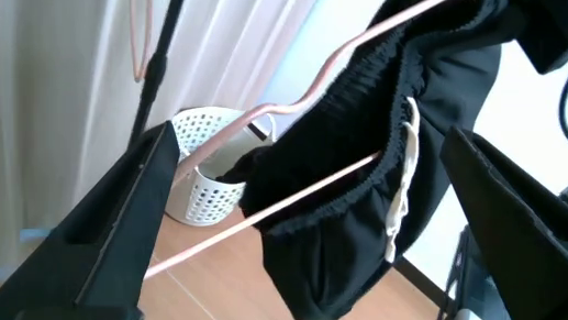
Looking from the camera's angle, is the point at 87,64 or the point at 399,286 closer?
the point at 87,64

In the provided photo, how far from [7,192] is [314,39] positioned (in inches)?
47.78

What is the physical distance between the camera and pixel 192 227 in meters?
1.413

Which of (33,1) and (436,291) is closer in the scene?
(33,1)

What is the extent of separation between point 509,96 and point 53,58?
1364mm

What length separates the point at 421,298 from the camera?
1.720 meters

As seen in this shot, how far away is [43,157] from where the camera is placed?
3.104 feet

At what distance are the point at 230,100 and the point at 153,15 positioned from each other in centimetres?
69.5

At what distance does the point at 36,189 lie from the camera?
1.023 meters

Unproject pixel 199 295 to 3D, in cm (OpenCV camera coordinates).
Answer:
(-29.2, 46.8, 125.0)

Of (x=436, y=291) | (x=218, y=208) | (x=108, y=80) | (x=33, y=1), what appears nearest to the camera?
(x=33, y=1)

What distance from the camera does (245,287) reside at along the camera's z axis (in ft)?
4.417

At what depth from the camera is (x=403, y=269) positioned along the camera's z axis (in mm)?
1762

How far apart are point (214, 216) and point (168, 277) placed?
0.865 ft

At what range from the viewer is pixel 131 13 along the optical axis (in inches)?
32.39

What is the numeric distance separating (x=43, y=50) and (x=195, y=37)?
1.292ft

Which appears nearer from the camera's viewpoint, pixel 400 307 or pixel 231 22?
pixel 231 22

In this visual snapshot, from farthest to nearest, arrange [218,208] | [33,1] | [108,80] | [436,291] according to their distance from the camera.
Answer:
[436,291] > [218,208] > [108,80] > [33,1]

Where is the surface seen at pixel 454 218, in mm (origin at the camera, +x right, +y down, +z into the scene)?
(735, 252, 1546)

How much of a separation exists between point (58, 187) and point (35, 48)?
1.535 feet

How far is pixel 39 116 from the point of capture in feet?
2.778

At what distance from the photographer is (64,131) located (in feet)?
2.978

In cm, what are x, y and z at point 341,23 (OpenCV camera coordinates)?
(23.6, -56.3, 147.1)
